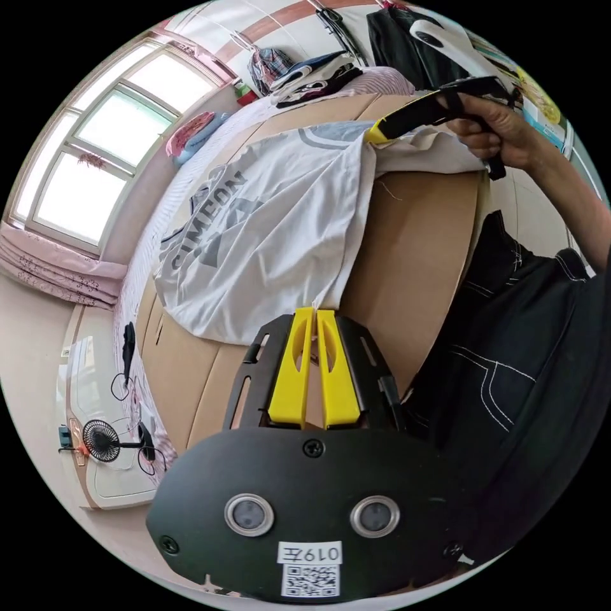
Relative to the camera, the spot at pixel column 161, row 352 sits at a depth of 14.6in.
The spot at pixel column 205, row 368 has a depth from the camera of 9.8in.
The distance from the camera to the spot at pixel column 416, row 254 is 5.6in.
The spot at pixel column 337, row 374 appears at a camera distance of 3.1in.
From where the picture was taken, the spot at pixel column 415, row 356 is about 5.1in away.
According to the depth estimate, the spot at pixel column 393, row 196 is 6.4in from the camera.
